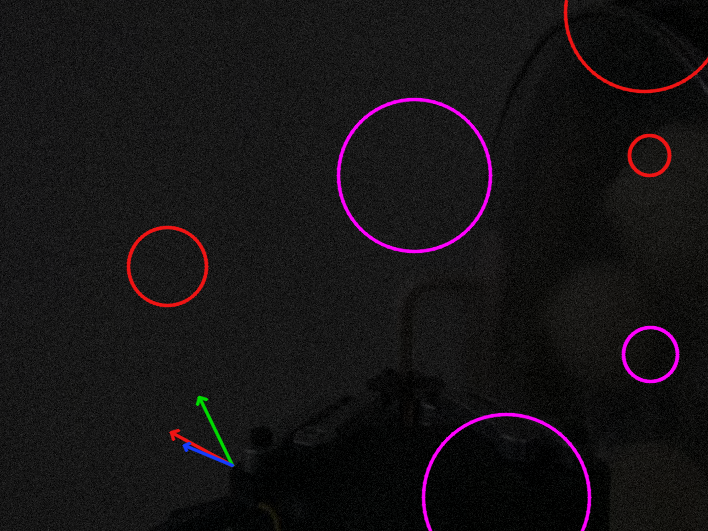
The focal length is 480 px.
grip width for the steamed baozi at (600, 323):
6.1 cm
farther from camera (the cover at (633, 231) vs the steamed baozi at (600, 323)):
the steamed baozi
